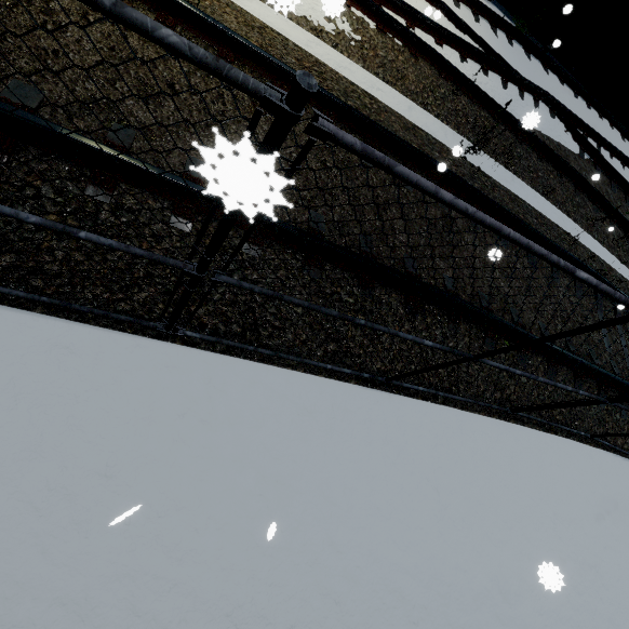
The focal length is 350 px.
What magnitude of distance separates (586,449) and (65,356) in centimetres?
648

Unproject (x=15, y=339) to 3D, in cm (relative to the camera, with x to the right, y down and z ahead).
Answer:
(-189, 16, 211)

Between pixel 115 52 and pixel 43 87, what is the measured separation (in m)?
0.80

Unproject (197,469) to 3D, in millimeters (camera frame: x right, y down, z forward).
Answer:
(-839, 1103, 2413)

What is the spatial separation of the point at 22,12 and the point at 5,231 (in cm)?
198

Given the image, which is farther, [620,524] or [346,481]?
[620,524]

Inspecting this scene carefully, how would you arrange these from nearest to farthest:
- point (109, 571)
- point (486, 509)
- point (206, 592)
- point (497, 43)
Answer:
point (109, 571), point (206, 592), point (486, 509), point (497, 43)

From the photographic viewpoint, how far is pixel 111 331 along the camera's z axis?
2423 millimetres

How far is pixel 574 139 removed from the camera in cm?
946

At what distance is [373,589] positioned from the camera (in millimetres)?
2752

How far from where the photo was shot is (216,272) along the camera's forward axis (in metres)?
1.81

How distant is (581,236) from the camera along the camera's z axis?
7.96m

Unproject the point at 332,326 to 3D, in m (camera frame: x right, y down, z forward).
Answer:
(0.16, 0.12, 3.34)

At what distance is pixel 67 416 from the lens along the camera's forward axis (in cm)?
212

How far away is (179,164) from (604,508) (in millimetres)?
6759

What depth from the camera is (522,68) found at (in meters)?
9.02

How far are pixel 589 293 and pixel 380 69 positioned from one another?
554cm

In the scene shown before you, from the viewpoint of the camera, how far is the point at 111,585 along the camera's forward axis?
196cm

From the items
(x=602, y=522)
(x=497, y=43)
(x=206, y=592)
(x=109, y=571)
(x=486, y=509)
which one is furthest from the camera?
(x=497, y=43)

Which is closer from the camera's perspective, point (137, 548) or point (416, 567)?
point (137, 548)

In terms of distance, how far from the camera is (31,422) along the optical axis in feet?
6.63

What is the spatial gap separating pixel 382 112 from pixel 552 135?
20.4ft

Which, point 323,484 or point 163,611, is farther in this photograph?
point 323,484
